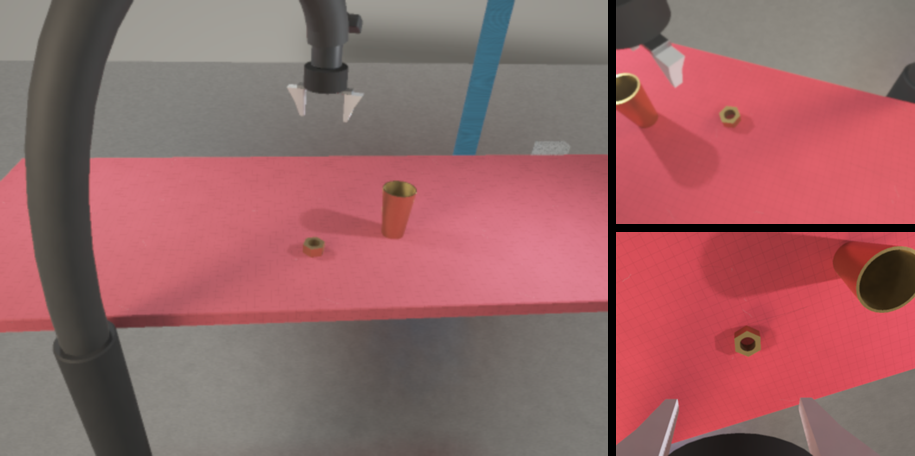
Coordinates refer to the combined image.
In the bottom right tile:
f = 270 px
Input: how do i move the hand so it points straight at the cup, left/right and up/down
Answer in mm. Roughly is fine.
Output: Right 176 millimeters, up 27 millimeters
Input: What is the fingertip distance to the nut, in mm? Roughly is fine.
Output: ~253 millimeters
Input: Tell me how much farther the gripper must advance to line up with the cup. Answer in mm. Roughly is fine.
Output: ~198 millimeters
